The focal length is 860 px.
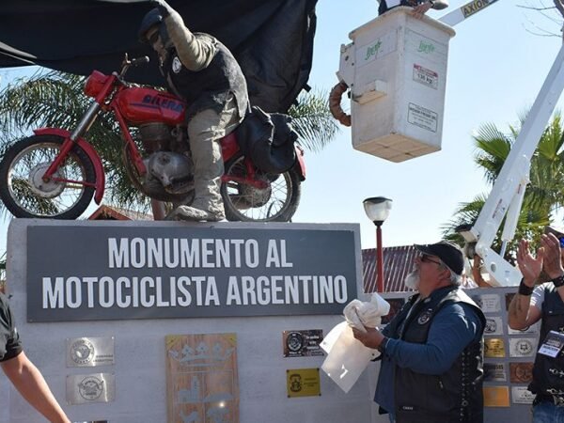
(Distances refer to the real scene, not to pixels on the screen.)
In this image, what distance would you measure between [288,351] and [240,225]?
0.95 meters

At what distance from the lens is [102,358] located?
5.57m

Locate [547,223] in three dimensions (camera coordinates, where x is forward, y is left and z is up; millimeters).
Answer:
(15560, -4825, -214)

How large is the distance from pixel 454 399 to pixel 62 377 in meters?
2.43

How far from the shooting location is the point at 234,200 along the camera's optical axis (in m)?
7.01

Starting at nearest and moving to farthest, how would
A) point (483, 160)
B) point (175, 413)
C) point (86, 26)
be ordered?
1. point (175, 413)
2. point (86, 26)
3. point (483, 160)

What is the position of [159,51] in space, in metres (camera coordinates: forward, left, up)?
(6.45, 0.92, 1.20)

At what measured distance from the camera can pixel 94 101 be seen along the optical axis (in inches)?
260

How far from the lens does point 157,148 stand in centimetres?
661

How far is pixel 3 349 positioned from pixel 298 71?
4.59 metres

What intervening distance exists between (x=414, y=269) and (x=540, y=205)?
1131cm

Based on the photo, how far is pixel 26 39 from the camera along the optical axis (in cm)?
706

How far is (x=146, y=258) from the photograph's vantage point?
19.2 feet

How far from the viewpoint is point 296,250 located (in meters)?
6.26

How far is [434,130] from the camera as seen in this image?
23.3 feet

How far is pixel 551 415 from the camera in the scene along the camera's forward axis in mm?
4363

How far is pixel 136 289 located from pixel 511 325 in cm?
246

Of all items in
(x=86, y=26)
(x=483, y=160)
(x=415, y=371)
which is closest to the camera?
(x=415, y=371)

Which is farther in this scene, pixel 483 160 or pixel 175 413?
pixel 483 160

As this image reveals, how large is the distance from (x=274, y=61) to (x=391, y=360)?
3.64 metres

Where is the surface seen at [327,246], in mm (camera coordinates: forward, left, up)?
(6358, -337, -260)

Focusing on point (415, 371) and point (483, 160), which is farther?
point (483, 160)

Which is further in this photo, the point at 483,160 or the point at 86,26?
the point at 483,160
